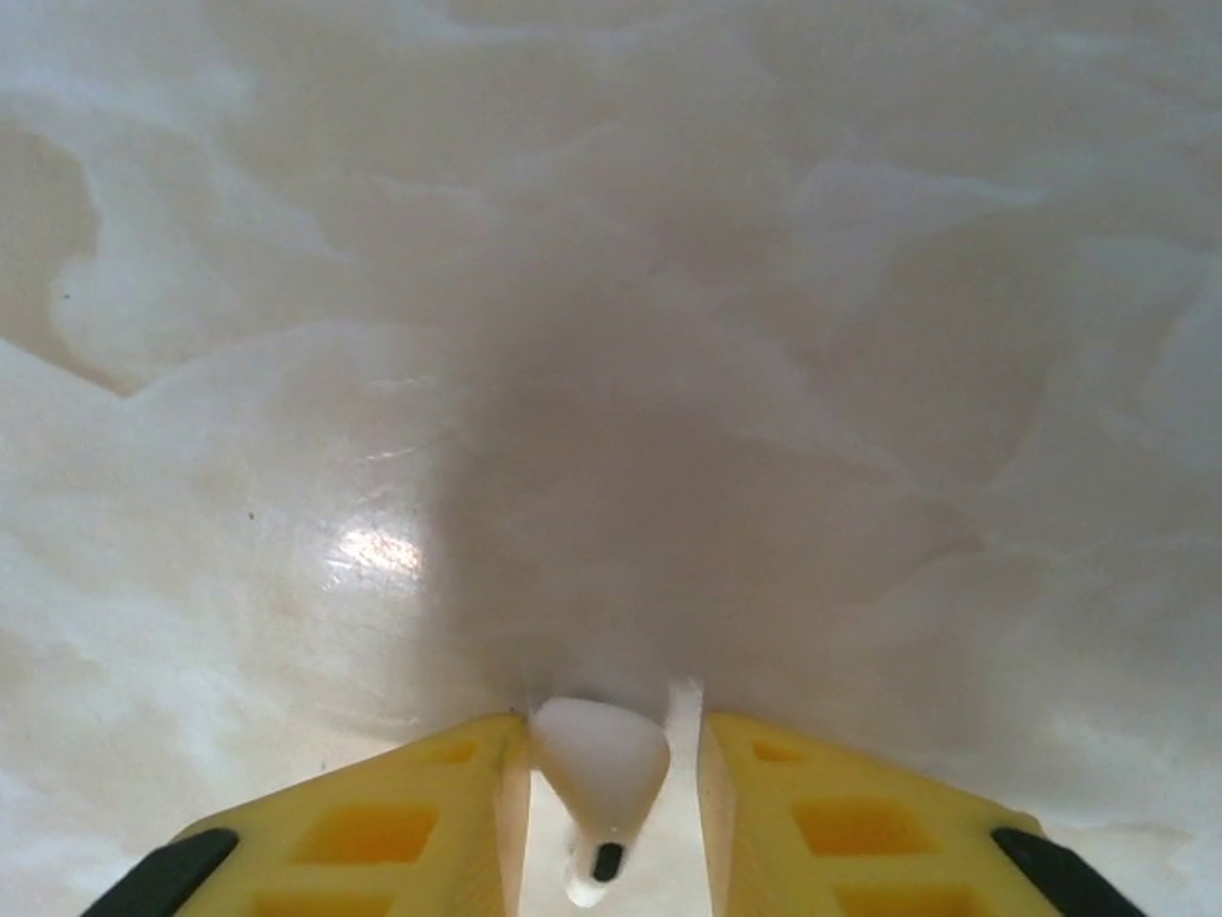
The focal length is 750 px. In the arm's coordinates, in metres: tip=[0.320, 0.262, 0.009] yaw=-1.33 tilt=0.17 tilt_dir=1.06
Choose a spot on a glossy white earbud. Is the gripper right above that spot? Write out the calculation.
Glossy white earbud: at (604, 755)
Spot straight below the gripper: (616, 750)
Offset right in the picture ~ 0.000 m
Offset up in the picture ~ 0.004 m
Picture right, in the arm's axes = (cos(yaw), sin(yaw)) = (cos(-1.33), sin(-1.33)) = (0.238, -0.971)
Picture up, in the arm's axes = (-sin(yaw), cos(yaw)) = (0.971, 0.238)
Move = offset right * picture right + offset up * picture up = 0.000 * (0.238, -0.971) + 0.004 * (0.971, 0.238) = (0.004, 0.001) m
Target = tip + move = (0.320, 0.262) + (0.004, 0.001) = (0.324, 0.263) m
Distance to move = sqrt(0.004**2 + 0.001**2) = 0.004 m
Lined up (within 0.02 m)? 0.004 < 0.02, so yes
